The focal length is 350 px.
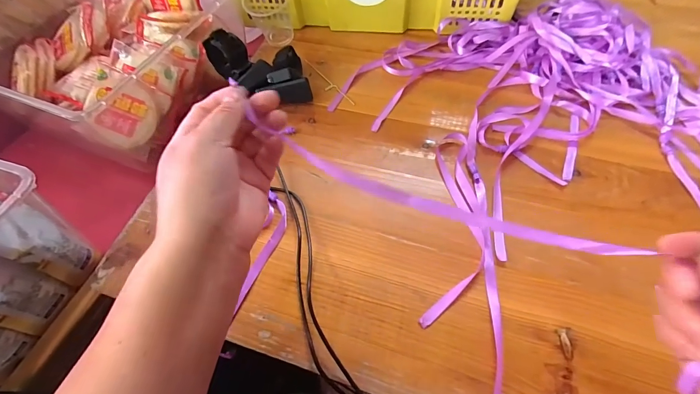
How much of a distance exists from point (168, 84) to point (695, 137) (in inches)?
25.31

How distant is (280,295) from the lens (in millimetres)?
335

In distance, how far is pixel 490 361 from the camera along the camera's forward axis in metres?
0.291

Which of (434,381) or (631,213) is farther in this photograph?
(631,213)

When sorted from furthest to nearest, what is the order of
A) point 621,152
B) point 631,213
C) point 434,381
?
point 621,152 → point 631,213 → point 434,381

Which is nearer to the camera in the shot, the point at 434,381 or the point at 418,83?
the point at 434,381

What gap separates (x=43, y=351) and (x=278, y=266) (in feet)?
0.831

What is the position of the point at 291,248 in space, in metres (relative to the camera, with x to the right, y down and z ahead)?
(-0.061, 0.053, 0.361)

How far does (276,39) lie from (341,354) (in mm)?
490

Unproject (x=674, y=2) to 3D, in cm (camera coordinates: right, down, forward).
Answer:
(51.8, -31.0, 55.6)

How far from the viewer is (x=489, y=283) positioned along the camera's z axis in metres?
0.329

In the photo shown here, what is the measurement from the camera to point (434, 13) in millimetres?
525

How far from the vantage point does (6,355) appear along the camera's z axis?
0.337 meters

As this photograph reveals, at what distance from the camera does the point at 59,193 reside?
584mm

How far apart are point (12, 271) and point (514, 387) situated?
462mm

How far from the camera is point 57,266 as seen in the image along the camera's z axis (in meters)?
0.363

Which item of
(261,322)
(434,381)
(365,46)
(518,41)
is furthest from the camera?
(365,46)

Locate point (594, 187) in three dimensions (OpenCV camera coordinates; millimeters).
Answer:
(265, -10, 379)

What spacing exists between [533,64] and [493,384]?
0.415m

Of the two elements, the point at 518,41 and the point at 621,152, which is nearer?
the point at 621,152

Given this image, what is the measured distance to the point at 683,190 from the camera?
368 mm

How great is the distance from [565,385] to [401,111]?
0.334 metres

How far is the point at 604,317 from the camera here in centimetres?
30.3
